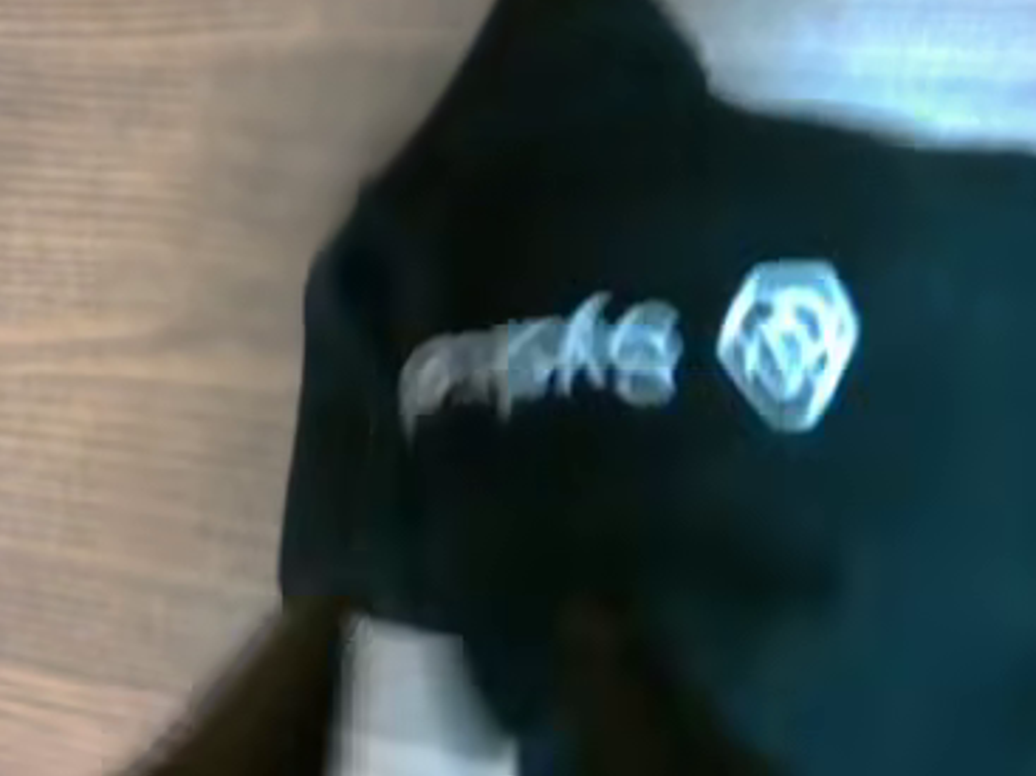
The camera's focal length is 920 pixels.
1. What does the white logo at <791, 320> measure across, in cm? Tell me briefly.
The white logo at <791, 320> has a width of 2.4cm.
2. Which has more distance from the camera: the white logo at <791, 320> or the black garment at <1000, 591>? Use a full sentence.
Depth comparison of the black garment at <1000, 591> and the white logo at <791, 320>: the farther is the black garment.
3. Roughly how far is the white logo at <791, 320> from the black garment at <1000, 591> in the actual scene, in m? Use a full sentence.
The Euclidean distance from the white logo at <791, 320> to the black garment at <1000, 591> measures 0.121m.
